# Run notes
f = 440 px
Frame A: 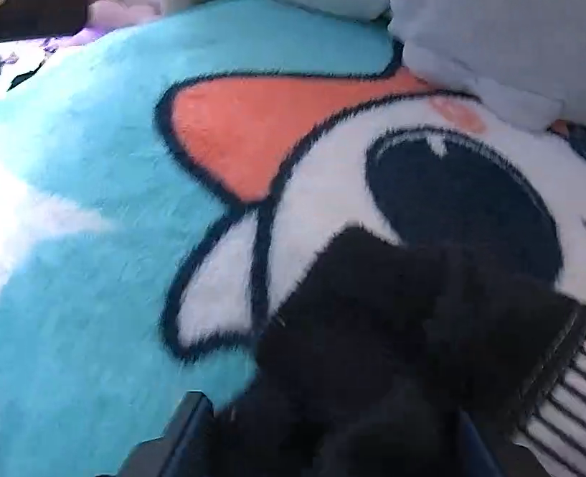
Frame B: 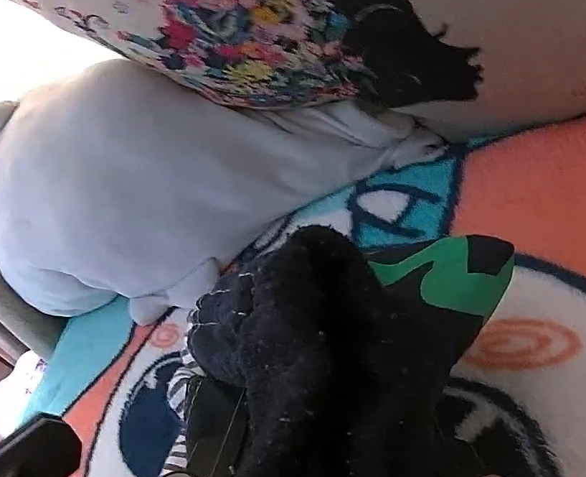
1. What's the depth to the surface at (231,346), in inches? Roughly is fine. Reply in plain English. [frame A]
Maybe 6 inches.
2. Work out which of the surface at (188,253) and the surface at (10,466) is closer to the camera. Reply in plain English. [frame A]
Going with the surface at (10,466).
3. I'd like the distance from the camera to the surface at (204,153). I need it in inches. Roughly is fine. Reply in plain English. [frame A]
Around 8 inches.
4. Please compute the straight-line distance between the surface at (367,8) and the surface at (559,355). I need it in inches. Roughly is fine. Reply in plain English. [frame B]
6 inches
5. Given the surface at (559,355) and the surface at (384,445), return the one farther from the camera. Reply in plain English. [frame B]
It's the surface at (559,355).
